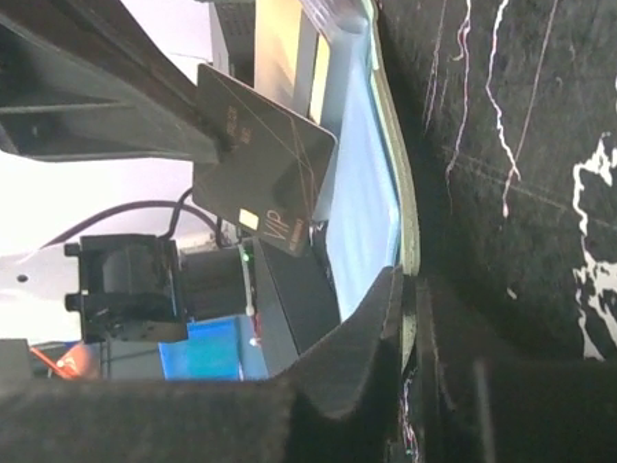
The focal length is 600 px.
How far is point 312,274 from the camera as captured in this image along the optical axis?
0.951ft

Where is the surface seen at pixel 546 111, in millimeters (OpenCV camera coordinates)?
(42, -21, 99)

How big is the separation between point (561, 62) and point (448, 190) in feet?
0.18

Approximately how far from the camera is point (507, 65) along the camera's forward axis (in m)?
0.11

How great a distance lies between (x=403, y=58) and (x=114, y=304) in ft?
1.25

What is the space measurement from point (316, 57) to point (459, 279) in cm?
8.6

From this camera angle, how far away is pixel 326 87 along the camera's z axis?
18.8cm

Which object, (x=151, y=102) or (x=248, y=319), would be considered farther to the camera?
(x=248, y=319)

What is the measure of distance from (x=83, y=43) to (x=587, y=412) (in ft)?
0.71

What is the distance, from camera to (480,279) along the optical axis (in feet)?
0.44

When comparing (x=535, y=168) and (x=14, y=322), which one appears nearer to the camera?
(x=535, y=168)

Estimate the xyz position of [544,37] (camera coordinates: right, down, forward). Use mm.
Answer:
(41, -33, 96)

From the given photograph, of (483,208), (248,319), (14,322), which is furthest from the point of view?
(248,319)

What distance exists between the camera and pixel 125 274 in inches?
19.69

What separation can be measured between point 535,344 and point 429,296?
2.3 cm

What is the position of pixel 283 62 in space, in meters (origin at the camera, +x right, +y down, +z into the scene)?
(-0.008, -0.059, 0.208)

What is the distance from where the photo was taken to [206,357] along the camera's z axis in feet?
2.33

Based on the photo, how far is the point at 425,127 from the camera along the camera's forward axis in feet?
0.50

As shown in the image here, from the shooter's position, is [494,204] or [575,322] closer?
[575,322]

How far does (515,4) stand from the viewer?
0.10 meters

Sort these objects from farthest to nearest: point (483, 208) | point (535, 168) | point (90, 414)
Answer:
1. point (483, 208)
2. point (535, 168)
3. point (90, 414)

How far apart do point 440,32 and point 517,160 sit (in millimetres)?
42

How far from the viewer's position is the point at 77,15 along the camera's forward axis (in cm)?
21.8
